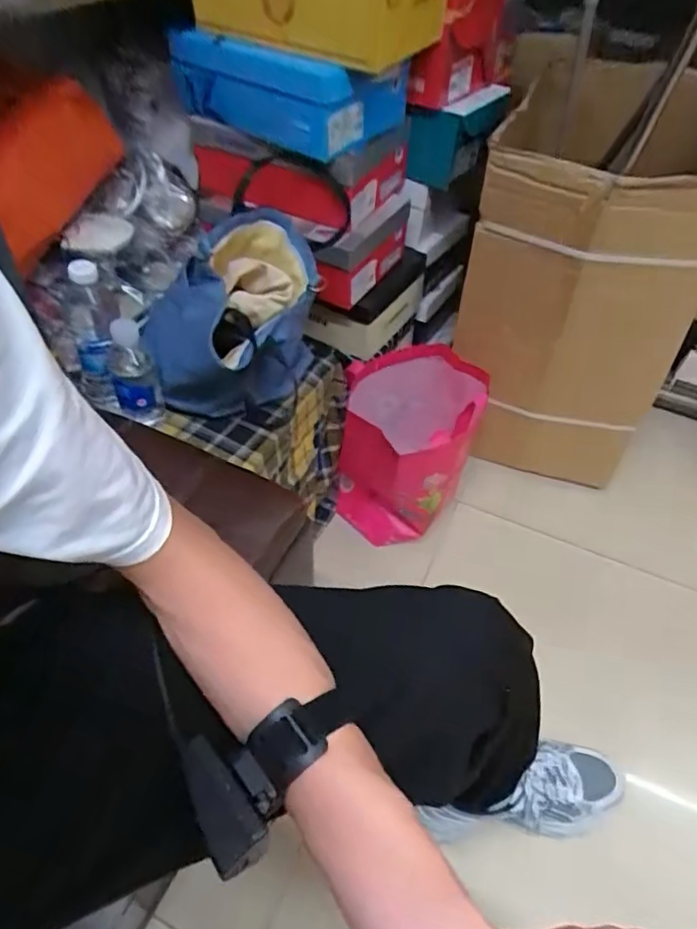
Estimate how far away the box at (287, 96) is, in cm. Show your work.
Edge pixels: (172, 72), (405, 114)
Actual size ≈ 37.6 cm
Size in pixels = √((405 − 172)² + (114 − 72)²) = 237 px
Focal length ≈ 590 px
Distance from the camera = focal length × actual size / size in pixels = 590 × 37.6 / 237 = 93.6 cm
